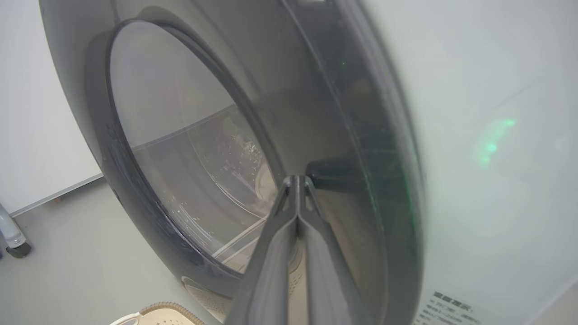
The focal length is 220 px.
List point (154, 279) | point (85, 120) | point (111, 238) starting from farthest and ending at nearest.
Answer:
point (111, 238) → point (154, 279) → point (85, 120)

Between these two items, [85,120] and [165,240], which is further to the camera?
[165,240]

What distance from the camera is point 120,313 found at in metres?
0.516

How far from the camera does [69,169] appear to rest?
75.7 centimetres

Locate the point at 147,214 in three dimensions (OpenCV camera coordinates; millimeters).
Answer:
(-221, 54, 342)

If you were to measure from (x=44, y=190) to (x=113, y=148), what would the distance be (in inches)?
28.25

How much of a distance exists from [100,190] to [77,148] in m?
0.250

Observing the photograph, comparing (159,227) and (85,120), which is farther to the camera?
(159,227)

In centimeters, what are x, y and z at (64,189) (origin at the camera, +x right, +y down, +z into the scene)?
(-81.2, 3.7, 76.6)

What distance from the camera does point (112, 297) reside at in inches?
21.74

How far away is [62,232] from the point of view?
2.402 feet

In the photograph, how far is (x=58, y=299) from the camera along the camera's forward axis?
0.536 m

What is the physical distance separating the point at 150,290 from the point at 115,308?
8.3cm

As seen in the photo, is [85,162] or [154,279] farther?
[85,162]

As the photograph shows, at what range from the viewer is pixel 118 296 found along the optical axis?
554 millimetres

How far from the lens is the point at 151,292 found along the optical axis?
564 mm

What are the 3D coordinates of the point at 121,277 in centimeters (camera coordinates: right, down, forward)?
(-46.9, 27.3, 60.1)

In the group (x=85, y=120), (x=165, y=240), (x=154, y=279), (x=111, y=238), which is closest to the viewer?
(x=85, y=120)

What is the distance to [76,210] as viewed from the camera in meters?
0.827

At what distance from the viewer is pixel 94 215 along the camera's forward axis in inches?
31.74

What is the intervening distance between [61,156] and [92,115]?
27.67 inches

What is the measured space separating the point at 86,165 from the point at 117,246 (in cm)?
34.8

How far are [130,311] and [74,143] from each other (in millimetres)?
624
